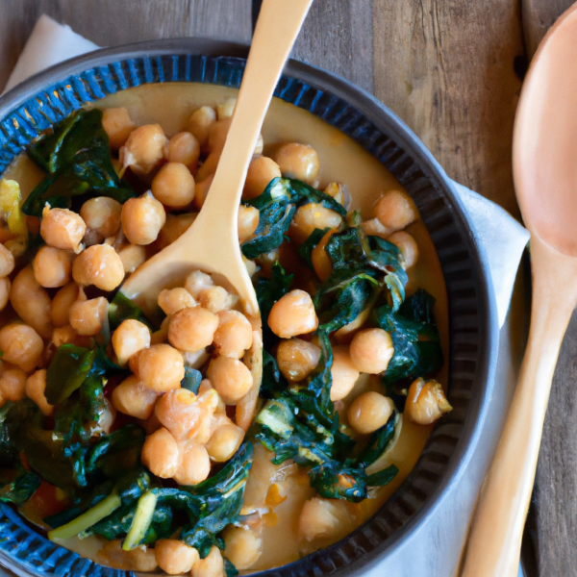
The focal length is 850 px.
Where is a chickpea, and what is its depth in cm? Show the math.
Location: (31, 302)
Opposite edges: (19, 272), (46, 338)
Size in the image = √((46 − 19)² + (338 − 272)²) = 71 px
Actual size ≈ 1.6 cm
Distance = focal length × actual size / size in the image = 850 × 1.6 / 71 = 19.2 cm
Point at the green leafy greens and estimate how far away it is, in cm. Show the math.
Location: (74, 163)
Opposite edges: (38, 216), (101, 112)
Size in the image = √((101 − 38)² + (216 − 112)²) = 122 px
Actual size ≈ 2.8 cm
Distance = focal length × actual size / size in the image = 850 × 2.8 / 122 = 19.5 cm
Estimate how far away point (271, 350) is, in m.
0.198
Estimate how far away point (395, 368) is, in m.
0.197
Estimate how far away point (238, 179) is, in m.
0.186
